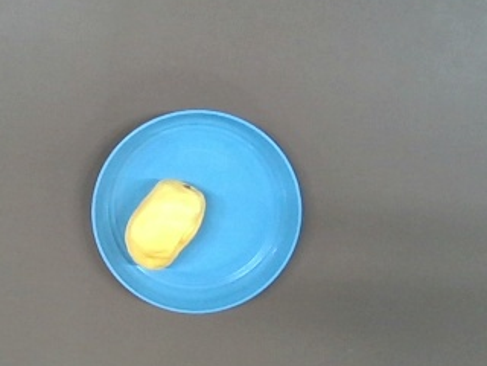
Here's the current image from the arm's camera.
Given the light-blue plate near (207, 148) and the potato near (166, 220), the object that is smaller in reality is the potato.
Sliding the light-blue plate near (207, 148) over to the potato near (166, 220) would move it in the image in this vertical direction: down.
